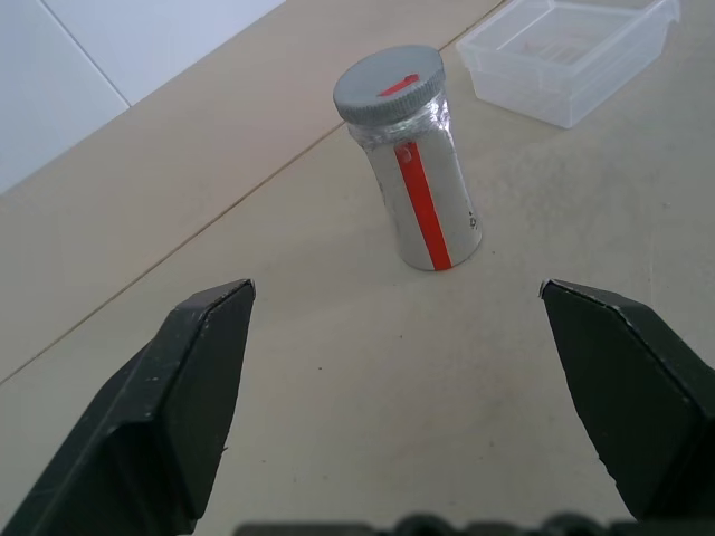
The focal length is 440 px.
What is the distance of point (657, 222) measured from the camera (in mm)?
213

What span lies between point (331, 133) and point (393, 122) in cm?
20.7

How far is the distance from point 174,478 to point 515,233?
0.711ft

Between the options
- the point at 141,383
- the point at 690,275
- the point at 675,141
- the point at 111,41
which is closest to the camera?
the point at 141,383

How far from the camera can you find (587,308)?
0.085 m

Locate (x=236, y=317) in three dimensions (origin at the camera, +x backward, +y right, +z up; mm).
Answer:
(-90, -25, -10)

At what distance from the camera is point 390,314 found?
237 millimetres

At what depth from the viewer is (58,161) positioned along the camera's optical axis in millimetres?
603

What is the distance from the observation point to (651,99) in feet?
0.873

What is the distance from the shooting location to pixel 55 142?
2.000ft

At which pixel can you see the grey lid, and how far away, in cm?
(390, 84), 18.2 cm

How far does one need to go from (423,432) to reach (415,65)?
0.511ft

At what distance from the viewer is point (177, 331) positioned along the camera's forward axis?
0.071 meters

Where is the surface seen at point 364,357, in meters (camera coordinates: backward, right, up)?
(-0.225, 0.002, -0.046)

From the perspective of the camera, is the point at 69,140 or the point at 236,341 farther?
the point at 69,140

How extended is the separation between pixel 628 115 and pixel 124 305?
37.0 centimetres

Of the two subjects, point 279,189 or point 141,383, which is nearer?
point 141,383

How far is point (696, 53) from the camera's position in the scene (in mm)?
276
